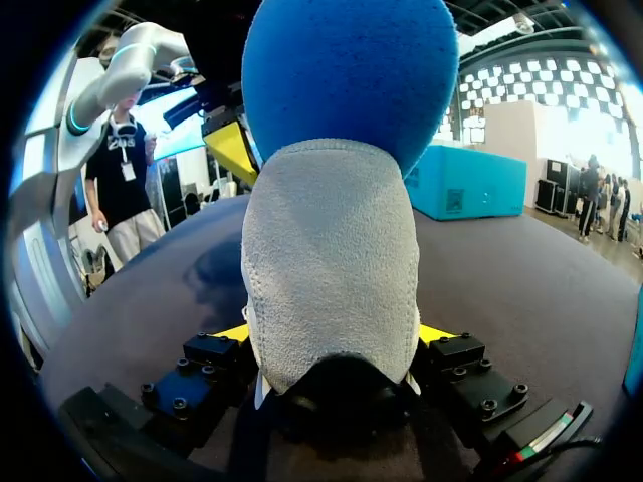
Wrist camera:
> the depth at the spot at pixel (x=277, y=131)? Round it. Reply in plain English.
Relative to the camera, the spot at pixel (x=277, y=131) sits at a depth of 7 centimetres.
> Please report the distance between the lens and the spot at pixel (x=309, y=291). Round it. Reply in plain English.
By my estimate, the spot at pixel (x=309, y=291) is 6 centimetres from the camera.
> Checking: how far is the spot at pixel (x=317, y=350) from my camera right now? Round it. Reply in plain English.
From the viewpoint of this photo, the spot at pixel (x=317, y=350) is 6 centimetres away.
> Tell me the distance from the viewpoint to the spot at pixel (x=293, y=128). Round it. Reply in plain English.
The spot at pixel (x=293, y=128) has a depth from the camera of 6 centimetres.
